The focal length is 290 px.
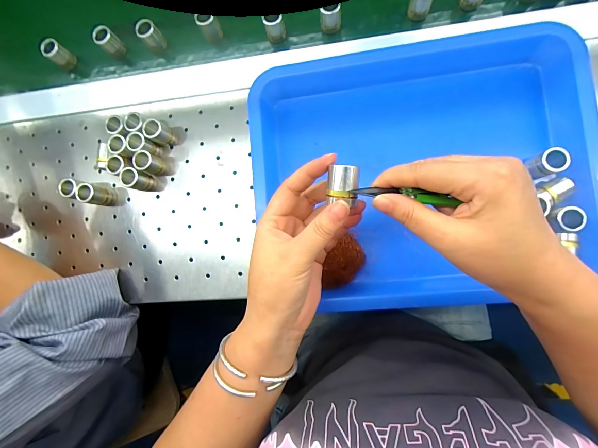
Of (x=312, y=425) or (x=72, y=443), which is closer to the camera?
(x=312, y=425)

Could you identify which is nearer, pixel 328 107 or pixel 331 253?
pixel 331 253

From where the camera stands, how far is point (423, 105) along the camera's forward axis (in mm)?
331

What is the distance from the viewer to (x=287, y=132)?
13.43 inches

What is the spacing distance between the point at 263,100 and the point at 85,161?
245mm

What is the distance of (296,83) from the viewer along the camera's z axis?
327 millimetres

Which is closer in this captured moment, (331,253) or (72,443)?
(331,253)

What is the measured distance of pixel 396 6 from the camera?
33.9 cm

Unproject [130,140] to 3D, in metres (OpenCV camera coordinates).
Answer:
(-0.190, -0.095, 0.334)

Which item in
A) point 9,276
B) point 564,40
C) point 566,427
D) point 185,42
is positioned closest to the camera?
point 566,427

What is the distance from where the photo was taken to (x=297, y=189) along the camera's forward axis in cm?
22.5

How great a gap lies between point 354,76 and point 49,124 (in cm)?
38.7

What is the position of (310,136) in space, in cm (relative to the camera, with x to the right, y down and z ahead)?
(1.3, -10.4, 35.0)

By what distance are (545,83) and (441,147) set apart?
108 mm

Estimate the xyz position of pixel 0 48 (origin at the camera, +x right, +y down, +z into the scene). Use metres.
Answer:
(-0.745, -0.439, 0.737)

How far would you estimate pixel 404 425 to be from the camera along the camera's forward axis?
197 mm

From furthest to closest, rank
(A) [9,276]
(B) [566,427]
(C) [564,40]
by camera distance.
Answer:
(A) [9,276] → (C) [564,40] → (B) [566,427]

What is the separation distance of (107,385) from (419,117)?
0.568 meters

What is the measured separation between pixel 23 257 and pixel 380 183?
38.1 cm

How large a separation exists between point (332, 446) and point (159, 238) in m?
0.281

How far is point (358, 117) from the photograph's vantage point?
0.349 metres

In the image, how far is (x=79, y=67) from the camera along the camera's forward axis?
39.6cm

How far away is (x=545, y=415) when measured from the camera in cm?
19.7
